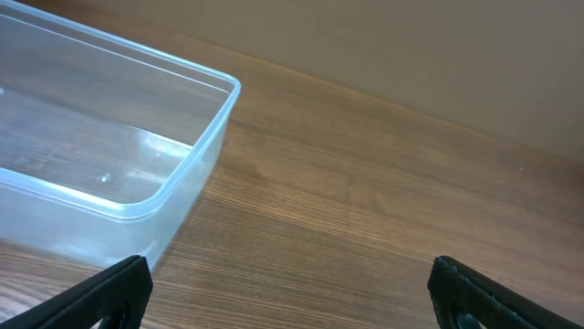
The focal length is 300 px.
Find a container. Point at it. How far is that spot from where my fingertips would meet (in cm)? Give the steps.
Where the fingertips would meet: at (290, 270), depth ≈ 9.5 cm
Container: at (114, 109), depth ≈ 33.6 cm
Ahead = object depth − fingertip depth = 33.6 − 9.5 = 24.1 cm
Right of the fingertips ≈ -20.3 cm
Down from the fingertips ≈ -9.8 cm
Distance = √(ahead² + right² + down²) = √(24.1² + (-20.3)² + (-9.8)²) = 33.0 cm
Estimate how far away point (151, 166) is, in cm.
30.9
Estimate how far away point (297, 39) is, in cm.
56.5
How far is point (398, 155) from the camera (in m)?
0.463
